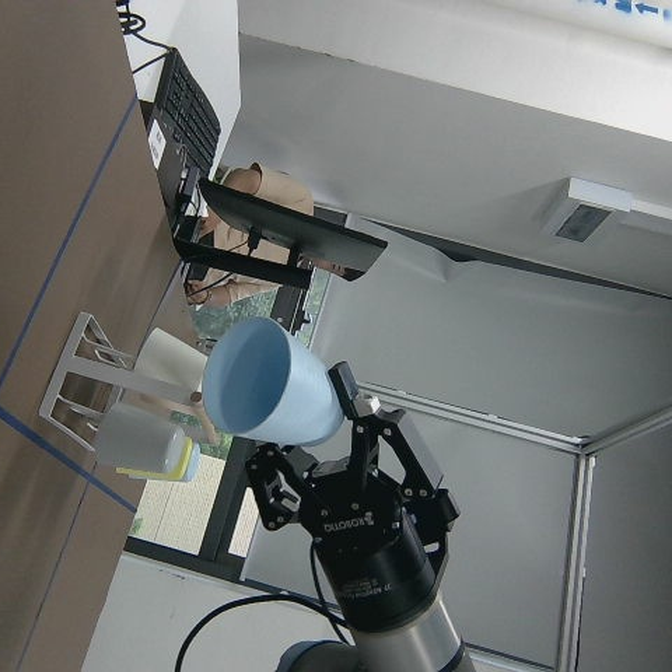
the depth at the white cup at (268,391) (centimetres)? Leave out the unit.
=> 47
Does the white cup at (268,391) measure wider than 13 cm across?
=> No
